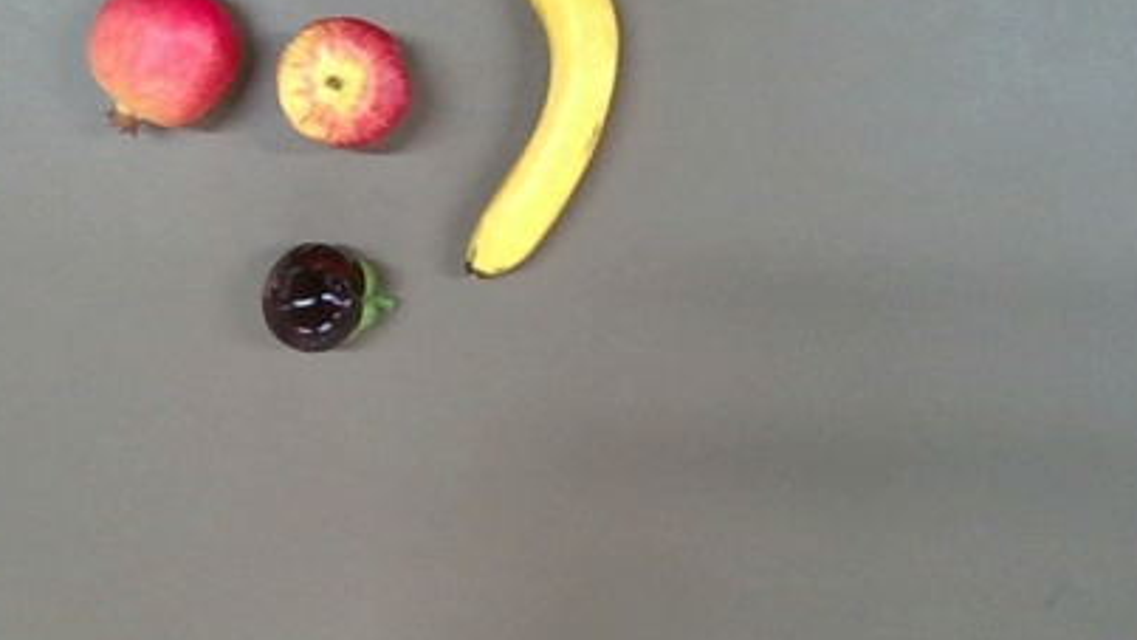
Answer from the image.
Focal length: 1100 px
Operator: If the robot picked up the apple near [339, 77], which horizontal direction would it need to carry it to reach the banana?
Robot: right
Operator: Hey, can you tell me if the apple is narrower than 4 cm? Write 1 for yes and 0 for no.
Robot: 0
